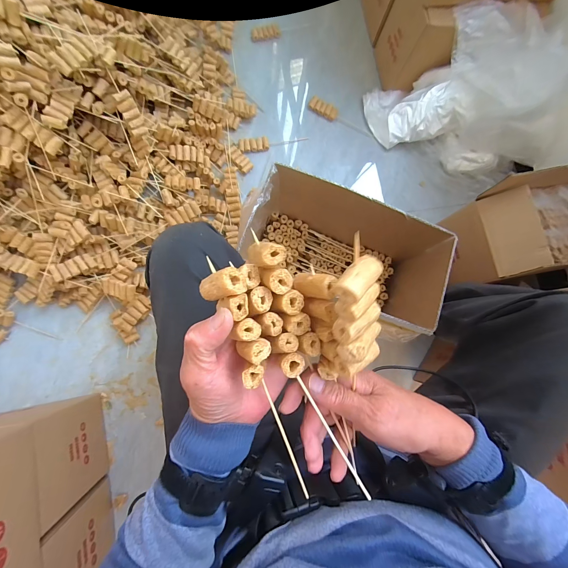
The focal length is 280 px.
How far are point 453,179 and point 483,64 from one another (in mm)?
291

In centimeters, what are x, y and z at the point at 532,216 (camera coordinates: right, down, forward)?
(52.9, -14.4, 59.3)

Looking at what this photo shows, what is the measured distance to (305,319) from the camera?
0.227 metres

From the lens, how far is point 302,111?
2.946ft

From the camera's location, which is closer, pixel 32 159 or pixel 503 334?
pixel 503 334

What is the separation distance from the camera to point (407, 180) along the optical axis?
898 mm

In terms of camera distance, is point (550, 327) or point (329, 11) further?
point (329, 11)

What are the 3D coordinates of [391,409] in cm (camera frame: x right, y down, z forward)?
(8.9, 10.3, 22.7)

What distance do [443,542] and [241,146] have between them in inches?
36.47

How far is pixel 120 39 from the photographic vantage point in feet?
2.111

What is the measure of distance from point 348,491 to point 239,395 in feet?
0.516

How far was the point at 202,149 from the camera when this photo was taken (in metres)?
0.794

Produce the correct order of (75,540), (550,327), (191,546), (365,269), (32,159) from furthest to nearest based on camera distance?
(32,159) → (75,540) → (550,327) → (191,546) → (365,269)

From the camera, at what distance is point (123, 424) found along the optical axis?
70.1cm

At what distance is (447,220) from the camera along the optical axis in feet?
2.418

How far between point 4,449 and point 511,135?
1.305 meters

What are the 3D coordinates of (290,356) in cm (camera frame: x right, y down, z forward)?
(0.5, 5.7, 21.7)

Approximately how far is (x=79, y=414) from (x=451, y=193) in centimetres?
119.1

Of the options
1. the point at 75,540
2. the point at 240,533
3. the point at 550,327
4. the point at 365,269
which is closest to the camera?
the point at 365,269

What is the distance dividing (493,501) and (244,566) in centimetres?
21.8

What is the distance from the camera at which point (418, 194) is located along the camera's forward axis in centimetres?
89.3

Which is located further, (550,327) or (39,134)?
(39,134)

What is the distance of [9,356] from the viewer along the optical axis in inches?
28.21
